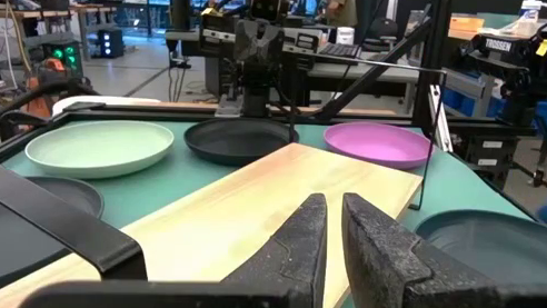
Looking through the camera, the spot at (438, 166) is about five hundred sixty-eight millimetres away.
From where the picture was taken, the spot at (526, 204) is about two thousand seventy-five millimetres away.
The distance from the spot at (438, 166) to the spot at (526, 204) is one thousand nine hundred ninety-eight millimetres.
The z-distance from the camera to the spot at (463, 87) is two thousand two hundred forty-eight millimetres.
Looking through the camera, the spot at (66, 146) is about five hundred seventy-nine millimetres away.
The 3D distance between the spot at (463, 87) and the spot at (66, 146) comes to two thousand three hundred twenty-two millimetres.
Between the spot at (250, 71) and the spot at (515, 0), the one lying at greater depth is the spot at (515, 0).
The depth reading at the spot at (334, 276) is two hundred fifty-six millimetres.
